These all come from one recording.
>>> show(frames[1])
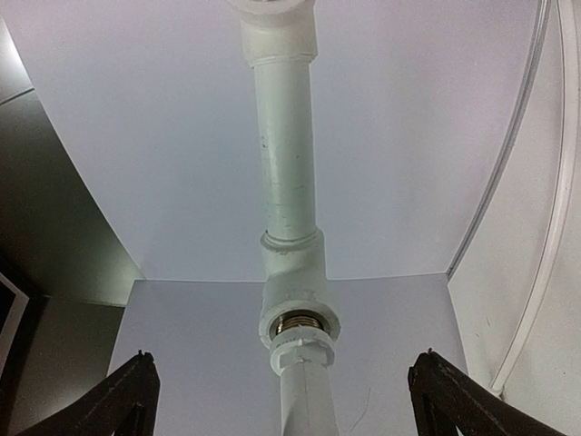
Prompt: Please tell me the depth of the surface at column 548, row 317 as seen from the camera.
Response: 357mm.

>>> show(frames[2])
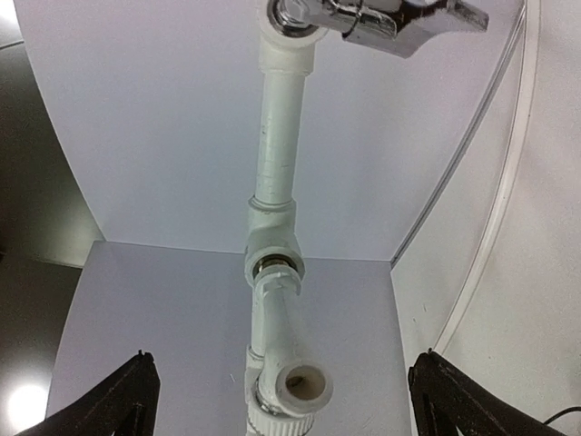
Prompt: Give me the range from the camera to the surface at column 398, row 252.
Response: 919mm.

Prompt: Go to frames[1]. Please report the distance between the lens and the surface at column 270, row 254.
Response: 168mm.

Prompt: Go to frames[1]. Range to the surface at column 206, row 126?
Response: 545mm.

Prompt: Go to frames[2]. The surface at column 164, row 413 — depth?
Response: 633mm.

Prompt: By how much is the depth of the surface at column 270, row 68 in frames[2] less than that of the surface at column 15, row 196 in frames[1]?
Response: 578mm.

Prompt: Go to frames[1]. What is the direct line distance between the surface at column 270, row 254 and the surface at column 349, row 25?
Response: 396mm.

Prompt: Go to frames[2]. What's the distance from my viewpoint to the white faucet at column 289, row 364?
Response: 116mm.

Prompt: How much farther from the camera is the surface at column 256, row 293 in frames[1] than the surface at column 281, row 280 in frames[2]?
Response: 725mm.

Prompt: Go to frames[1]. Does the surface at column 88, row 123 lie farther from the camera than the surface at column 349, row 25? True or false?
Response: True.

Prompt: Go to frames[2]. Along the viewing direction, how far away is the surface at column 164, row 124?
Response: 604mm.

